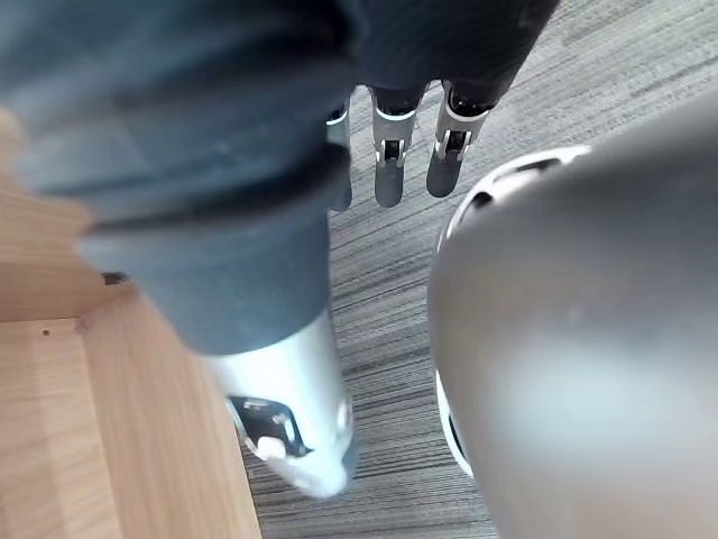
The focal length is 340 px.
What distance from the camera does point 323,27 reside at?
0.04 meters

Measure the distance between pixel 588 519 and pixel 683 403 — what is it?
0.04 metres

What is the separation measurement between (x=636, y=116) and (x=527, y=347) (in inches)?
24.79

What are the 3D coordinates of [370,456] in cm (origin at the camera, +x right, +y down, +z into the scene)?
(4.2, 32.8, 64.5)

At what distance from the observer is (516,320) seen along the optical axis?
72mm

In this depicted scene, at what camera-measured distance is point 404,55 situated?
0.05 m

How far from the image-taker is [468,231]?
0.10 m

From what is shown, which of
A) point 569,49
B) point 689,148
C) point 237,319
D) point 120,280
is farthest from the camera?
point 120,280

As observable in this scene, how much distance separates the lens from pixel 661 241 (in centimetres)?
8.2

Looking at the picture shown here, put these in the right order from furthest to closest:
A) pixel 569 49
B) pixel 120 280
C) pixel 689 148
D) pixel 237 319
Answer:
pixel 120 280, pixel 569 49, pixel 689 148, pixel 237 319

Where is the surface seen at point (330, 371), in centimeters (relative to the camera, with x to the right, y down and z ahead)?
(-0.3, 1.5, 5.9)

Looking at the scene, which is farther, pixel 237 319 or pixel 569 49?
pixel 569 49

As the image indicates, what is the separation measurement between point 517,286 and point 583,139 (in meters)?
0.59

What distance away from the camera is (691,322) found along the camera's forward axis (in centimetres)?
7.2

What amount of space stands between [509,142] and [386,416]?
1.712 feet

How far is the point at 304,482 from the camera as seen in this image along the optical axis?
8.0 centimetres

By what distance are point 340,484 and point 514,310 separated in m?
0.06

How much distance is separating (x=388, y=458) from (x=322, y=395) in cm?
65.4

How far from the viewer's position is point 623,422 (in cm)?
7.6

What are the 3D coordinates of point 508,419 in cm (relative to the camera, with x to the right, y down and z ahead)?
(3.2, 2.8, 6.9)

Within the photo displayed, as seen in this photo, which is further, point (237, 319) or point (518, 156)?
point (518, 156)

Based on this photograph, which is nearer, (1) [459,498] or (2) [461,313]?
(2) [461,313]

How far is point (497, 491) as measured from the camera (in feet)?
0.34
